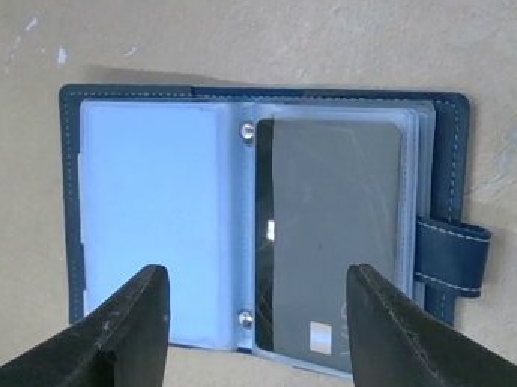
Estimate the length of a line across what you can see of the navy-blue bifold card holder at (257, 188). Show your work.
Real size: about 9.8 cm
Edges: (271, 357), (277, 89)
Size in pixels = sqrt((277 - 271)^2 + (357 - 89)^2) = 268 px
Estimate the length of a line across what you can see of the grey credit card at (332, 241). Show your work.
Real size: about 8.6 cm
Edges: (332, 122), (332, 366)
Size in pixels = 366 - 122 = 244 px
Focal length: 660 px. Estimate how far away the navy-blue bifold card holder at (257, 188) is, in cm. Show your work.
Depth = focal length * real size / size in pixels = 660 * 9.8 / 268 = 24.1 cm
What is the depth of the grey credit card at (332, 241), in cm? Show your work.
Depth = focal length * real size / size in pixels = 660 * 8.6 / 244 = 23.3 cm
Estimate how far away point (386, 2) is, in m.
0.215
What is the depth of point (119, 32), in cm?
26.5
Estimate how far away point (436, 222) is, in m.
0.205
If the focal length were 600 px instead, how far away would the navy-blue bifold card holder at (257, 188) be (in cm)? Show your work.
Depth = focal length * real size / size in pixels = 600 * 9.8 / 268 = 21.9 cm
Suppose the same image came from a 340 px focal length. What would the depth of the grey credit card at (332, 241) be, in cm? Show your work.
Depth = focal length * real size / size in pixels = 340 * 8.6 / 244 = 12.0 cm
